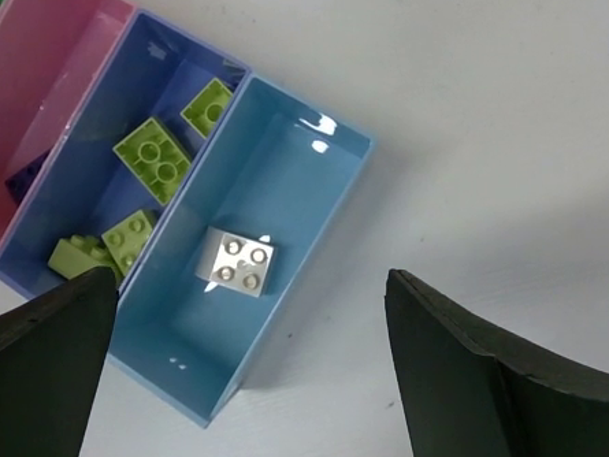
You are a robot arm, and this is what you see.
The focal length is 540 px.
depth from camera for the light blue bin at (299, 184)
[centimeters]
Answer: 33.4
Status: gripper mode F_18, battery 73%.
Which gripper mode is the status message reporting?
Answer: The status message reports gripper mode F_18.
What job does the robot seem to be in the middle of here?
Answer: It seems to be sorting toy bricks into bins by colour.
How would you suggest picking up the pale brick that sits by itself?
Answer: Lower the open fingers around its opposite sides and squeeze gently, keeping clear of the bin walls.
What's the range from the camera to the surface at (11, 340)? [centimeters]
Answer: 9.1
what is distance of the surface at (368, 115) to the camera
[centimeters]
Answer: 33.7
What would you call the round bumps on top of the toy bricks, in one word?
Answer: Studs
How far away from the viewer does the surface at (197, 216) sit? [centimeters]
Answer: 30.7
